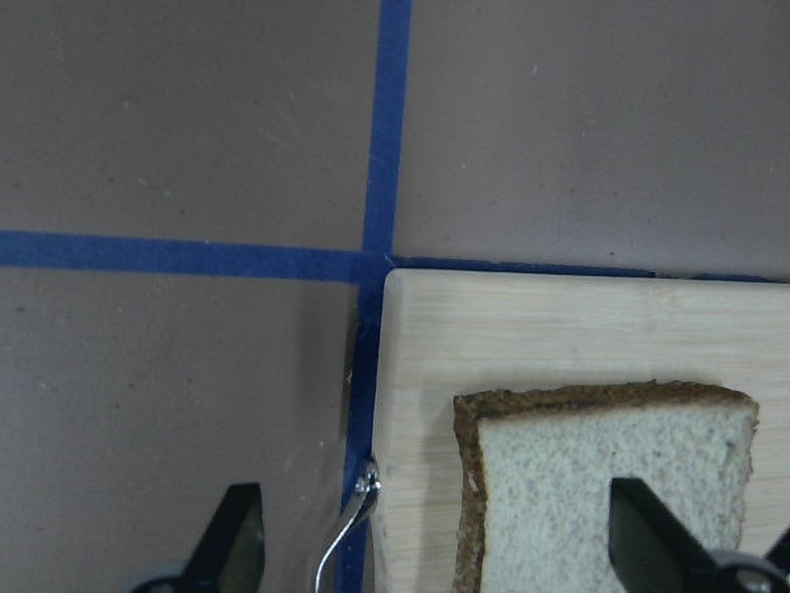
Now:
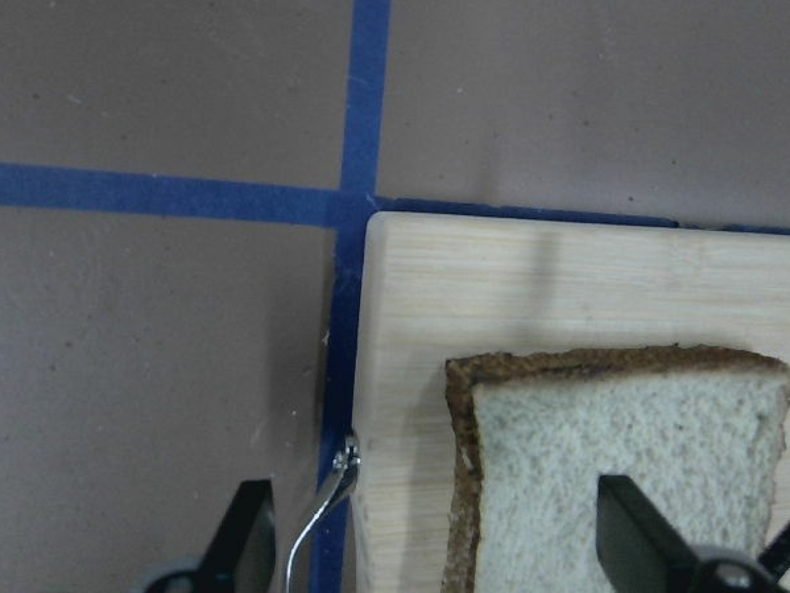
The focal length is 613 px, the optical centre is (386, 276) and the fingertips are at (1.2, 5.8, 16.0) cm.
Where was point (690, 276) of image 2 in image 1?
[665, 321]
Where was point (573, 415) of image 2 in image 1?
[564, 444]
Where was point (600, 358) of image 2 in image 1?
[587, 394]
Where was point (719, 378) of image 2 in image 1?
[691, 410]
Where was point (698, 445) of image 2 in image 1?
[674, 469]
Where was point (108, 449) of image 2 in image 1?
[162, 476]
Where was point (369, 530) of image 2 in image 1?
[388, 546]
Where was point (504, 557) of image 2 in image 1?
[506, 569]
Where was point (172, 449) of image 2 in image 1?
[216, 476]
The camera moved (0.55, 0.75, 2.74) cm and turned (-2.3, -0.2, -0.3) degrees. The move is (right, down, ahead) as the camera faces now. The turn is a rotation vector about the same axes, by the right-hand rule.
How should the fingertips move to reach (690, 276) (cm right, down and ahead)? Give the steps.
Match in image 1: (665, 321)
Lens distortion: small
Without the rotation = (665, 321) rotated by (2.3, 0.2, 0.3) degrees = (667, 298)
Disparity in x = 667 − 690 = -23 px
Pixels from centre = 667 − 386 = 281 px
Depth = (focal length × move right − pixels from centre × move ahead) ÷ disparity = (613 × 0.55 − 281 × 2.74) ÷ (-23) = (337.15 − 769.94) ÷ (-23) = -432.79 ÷ (-23) = 18.8 cm
Right of the camera = (x − centre x) × depth ÷ focal length = (690 − 386) × 18.8 ÷ 613 = 9.3 cm
Down from the camera = (y − centre y) × depth ÷ focal length = (276 − 276) × 18.8 ÷ 613 = 0.0 cm
Offset = (right, down, depth) − fingertips = (9.3, 0.0, 18.8) − (1.2, 5.8, 16.0) = (8.1, -5.8, 2.8) cm
Between the fingers? no
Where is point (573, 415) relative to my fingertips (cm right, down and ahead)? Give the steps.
Match in image 1: (564, 444)
Lens distortion: small
Without the rotation = (564, 444) rotated by (2.3, 0.2, 0.3) degrees = (564, 419)
Disparity in x = 564 − 573 = -9 px, too small to triangulate
Depth ≈ 16.3 cm
Right of the camera = (x − centre x) × depth ÷ focal length = (573 − 386) × 16.3 ÷ 613 = 5.0 cm
Down from the camera = (y − centre y) × depth ÷ focal length = (415 − 276) × 16.3 ÷ 613 = 3.7 cm
Offset = (right, down, depth) − fingertips = (5.0, 3.7, 16.3) − (1.2, 5.8, 16.0) = (3.8, -2.1, 0.3) cm
Between the fingers? no
